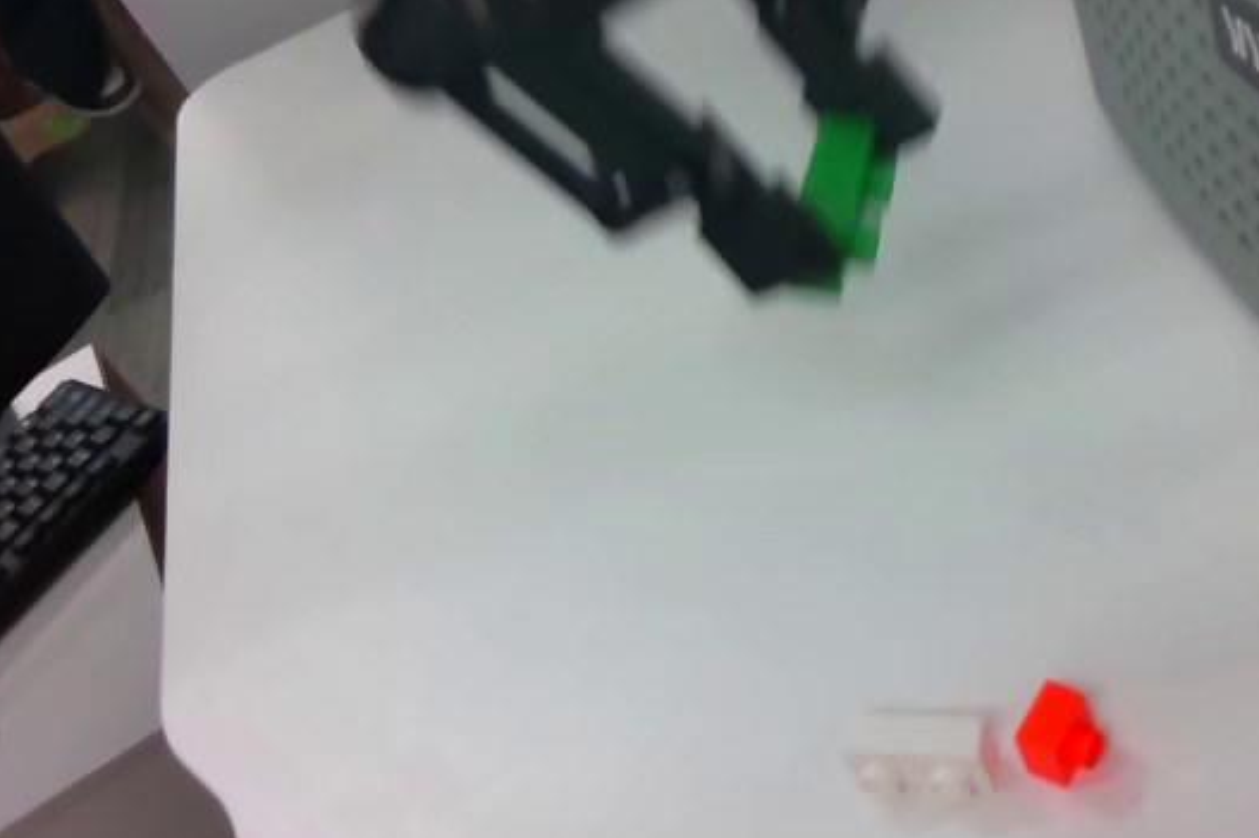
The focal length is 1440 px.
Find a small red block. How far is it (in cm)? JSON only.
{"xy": [1061, 743], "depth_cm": 30.1}
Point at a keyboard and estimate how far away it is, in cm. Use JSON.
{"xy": [58, 481], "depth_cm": 83.1}
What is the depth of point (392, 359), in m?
0.495
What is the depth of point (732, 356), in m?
0.434
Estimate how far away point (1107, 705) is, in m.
0.316
